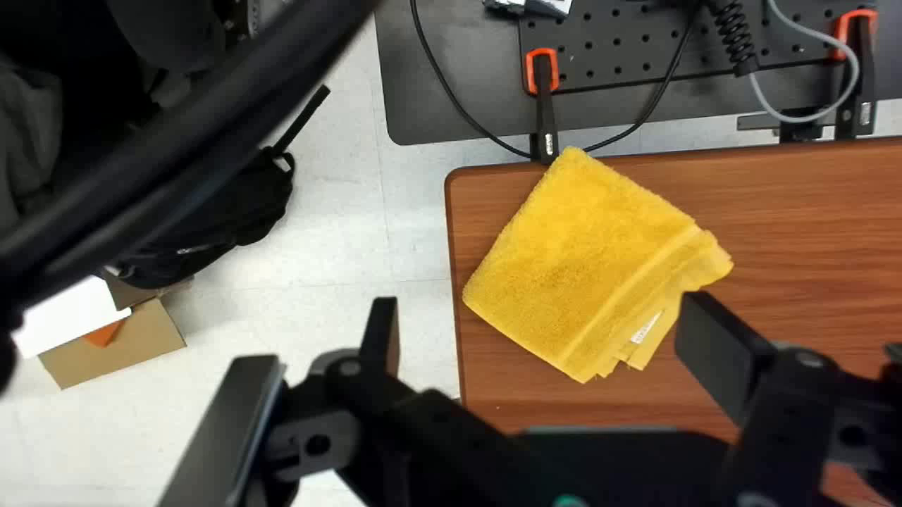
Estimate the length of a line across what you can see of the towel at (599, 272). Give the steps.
Physical size ≈ 17.8 cm
Edge pixels: (538, 357), (657, 194)
Apparent size = √((657 - 538)² + (357 - 194)²) = 202 px
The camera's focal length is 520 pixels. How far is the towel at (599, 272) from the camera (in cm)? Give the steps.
Distance = focal length · physical size / apparent size = 520 · 17.8 / 202 = 45.8 cm
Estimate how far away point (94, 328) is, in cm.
133.5
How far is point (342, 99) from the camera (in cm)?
133.5
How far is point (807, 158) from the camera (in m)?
0.455
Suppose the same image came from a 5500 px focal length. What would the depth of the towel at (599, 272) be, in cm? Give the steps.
Distance = focal length · physical size / apparent size = 5500 · 17.8 / 202 = 484.7 cm
